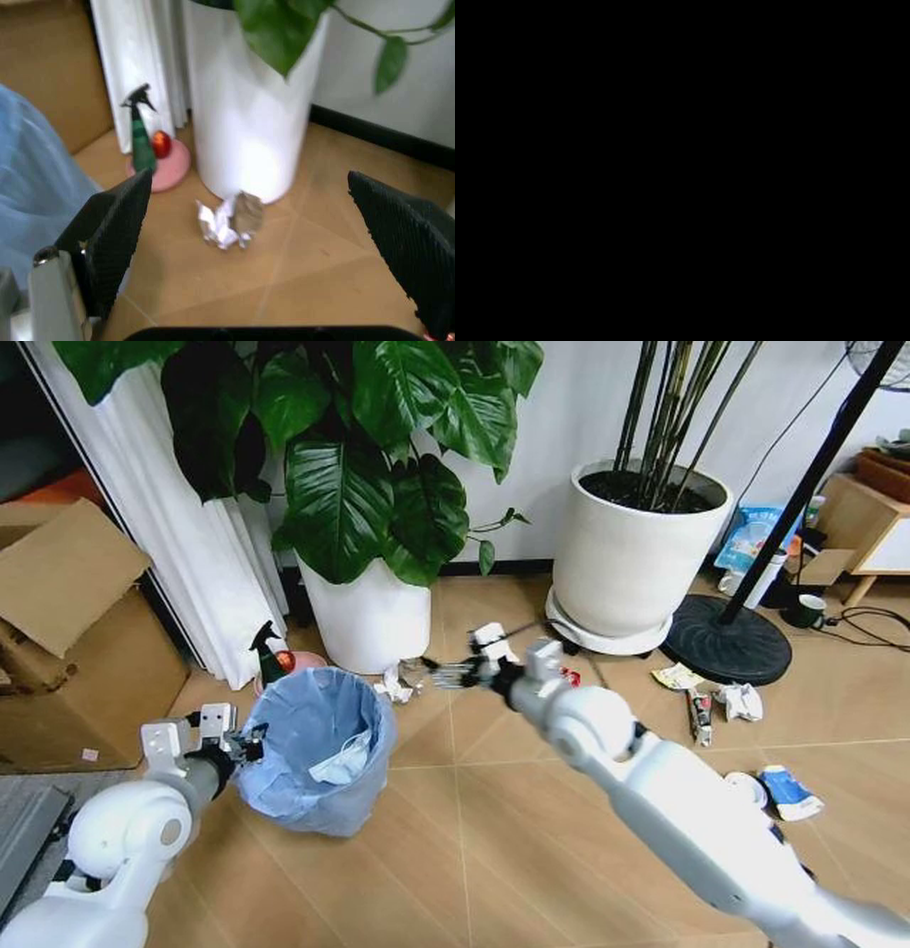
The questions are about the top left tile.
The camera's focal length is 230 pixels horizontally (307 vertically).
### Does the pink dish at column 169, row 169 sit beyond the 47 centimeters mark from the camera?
Yes.

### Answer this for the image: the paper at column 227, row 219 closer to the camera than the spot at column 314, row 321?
No.

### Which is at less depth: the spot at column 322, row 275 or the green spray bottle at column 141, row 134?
The spot at column 322, row 275.

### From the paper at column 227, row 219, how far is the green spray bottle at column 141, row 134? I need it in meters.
About 0.344 meters.

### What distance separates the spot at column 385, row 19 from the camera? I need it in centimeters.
About 74.2 centimeters.

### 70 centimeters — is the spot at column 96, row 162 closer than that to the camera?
No.

